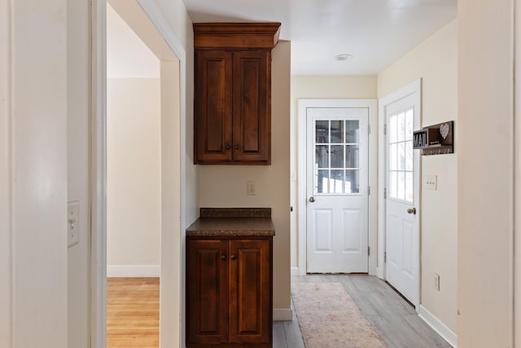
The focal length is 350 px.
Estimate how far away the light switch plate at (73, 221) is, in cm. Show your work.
Edge pixels: (73, 200), (73, 245)
Real span ≈ 12.6 cm
Span in the image = 245 - 200 = 45 px
Depth = focal length × real span / span in the image = 350 × 12.6 / 45 = 98.0 cm
